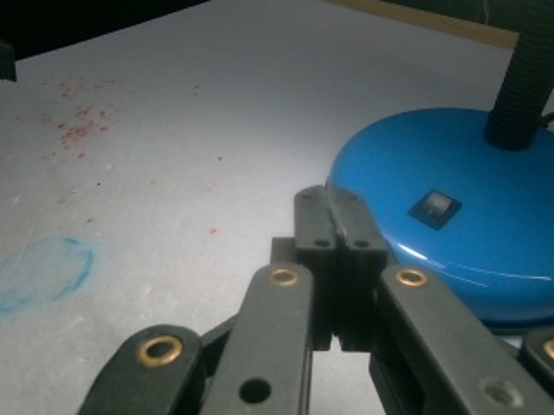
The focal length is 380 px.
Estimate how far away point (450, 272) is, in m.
0.146
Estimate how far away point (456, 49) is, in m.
0.353
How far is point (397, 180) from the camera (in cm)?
18.3
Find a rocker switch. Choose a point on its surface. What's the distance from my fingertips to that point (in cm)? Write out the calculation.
Where the fingertips would meet: at (325, 229), depth ≈ 11.2 cm
Rocker switch: at (433, 208), depth ≈ 16.6 cm
Ahead = object depth - fingertip depth = 16.6 - 11.2 = 5.4 cm
Right of the fingertips ≈ 5.2 cm
Down from the fingertips ≈ -0.6 cm
Straight-line distance = √(ahead² + right² + down²) = √(5.4² + 5.2² + (-0.6)²) = 7.5 cm
